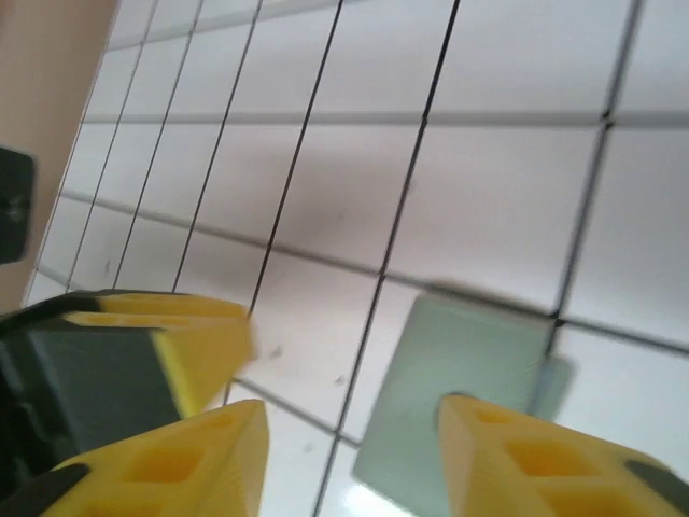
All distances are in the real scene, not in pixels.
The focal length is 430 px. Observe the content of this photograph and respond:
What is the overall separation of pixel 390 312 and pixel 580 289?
10.1cm

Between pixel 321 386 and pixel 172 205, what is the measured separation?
238mm

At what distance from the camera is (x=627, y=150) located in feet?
0.654

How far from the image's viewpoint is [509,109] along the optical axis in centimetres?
23.5

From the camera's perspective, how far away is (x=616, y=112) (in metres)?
0.205

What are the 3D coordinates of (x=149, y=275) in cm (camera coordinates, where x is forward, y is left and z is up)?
(40.0, 18.4, -1.1)

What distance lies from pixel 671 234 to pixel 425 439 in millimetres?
149

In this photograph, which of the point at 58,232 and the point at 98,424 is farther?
the point at 58,232

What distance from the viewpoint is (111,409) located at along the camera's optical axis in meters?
0.134

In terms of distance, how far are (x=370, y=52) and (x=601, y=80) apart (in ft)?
0.502

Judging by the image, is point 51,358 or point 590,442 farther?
point 51,358

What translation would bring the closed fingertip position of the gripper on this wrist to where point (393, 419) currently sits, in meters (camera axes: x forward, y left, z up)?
(0.138, -0.025, -0.051)

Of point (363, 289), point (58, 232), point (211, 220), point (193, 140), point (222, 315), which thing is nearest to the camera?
point (222, 315)

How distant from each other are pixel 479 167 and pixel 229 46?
0.942ft

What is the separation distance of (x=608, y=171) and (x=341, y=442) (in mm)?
204

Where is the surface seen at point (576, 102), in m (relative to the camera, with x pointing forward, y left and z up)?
(0.217, -0.119, 0.082)

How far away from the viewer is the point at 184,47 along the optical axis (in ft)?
1.463

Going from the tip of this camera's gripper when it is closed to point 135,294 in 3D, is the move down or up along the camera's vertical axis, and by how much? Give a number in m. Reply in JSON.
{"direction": "up", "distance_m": 0.020}

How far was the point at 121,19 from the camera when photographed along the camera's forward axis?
21.68 inches

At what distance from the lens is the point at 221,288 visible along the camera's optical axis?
33.9 centimetres

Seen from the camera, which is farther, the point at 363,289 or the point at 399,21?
the point at 399,21

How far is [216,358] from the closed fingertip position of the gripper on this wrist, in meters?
0.074

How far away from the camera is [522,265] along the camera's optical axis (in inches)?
8.50

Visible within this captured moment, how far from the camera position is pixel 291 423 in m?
0.277

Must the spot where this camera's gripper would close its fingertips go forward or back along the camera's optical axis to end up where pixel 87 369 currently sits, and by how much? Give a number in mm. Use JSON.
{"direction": "forward", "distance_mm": 38}

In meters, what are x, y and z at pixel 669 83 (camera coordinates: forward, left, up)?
(0.195, -0.151, 0.083)

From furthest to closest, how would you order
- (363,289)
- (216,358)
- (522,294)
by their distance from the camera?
(363,289) > (522,294) > (216,358)
